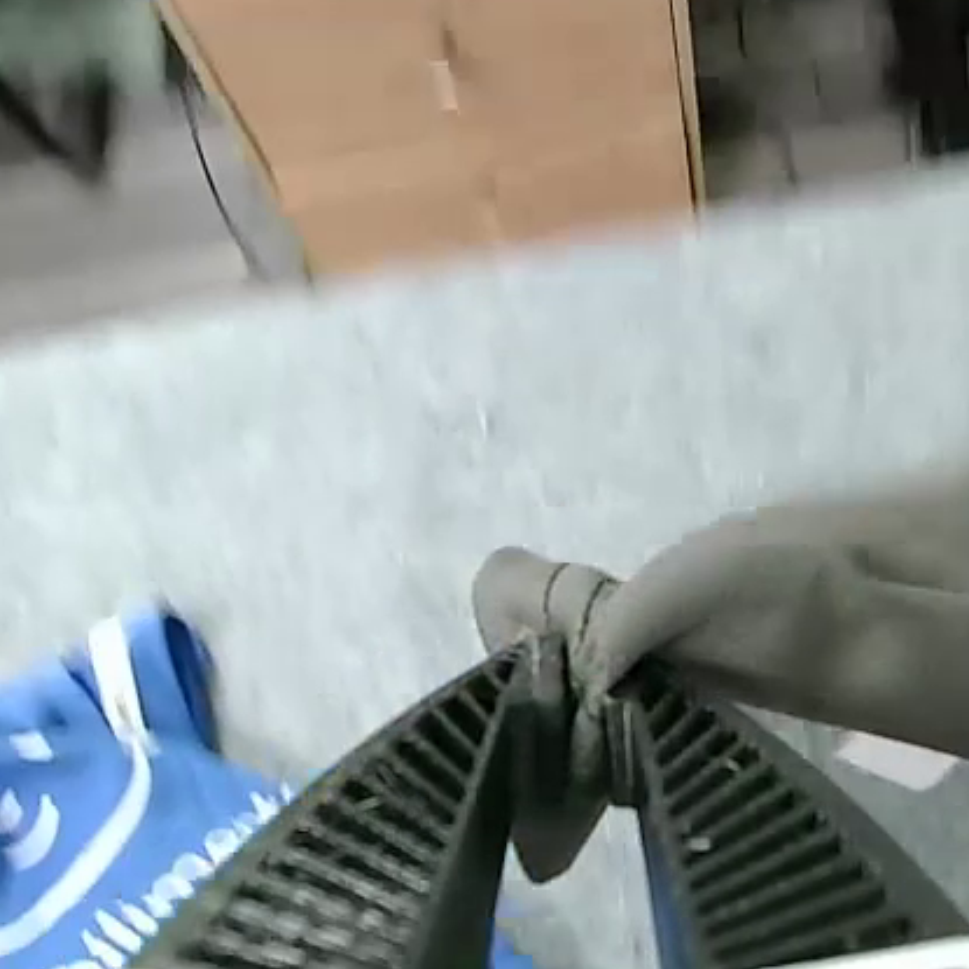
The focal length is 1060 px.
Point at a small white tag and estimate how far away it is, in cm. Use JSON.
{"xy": [895, 762], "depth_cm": 38.2}
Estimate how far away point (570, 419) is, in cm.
49.2
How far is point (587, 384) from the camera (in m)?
0.500
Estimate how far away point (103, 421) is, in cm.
55.7
